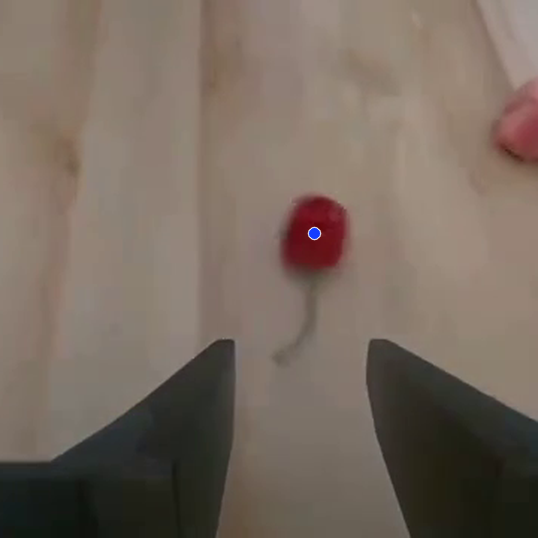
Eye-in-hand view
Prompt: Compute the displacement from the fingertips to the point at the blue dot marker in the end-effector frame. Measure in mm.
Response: 6 to the right, 12 up, 54 forward

